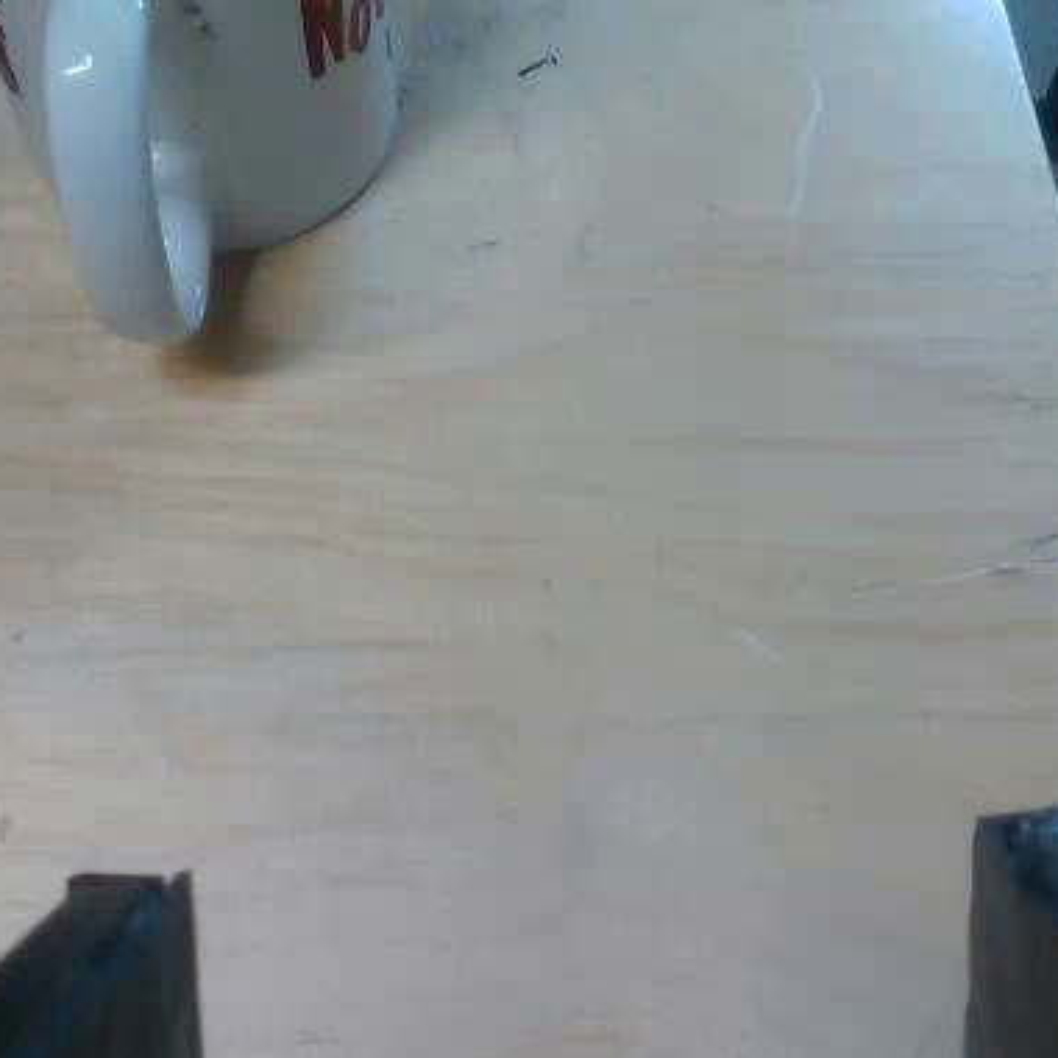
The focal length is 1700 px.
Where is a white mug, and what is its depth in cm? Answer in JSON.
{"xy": [193, 48], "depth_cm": 30.5}
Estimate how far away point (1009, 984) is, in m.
0.11
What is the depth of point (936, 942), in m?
0.29
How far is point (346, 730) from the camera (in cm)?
30.7
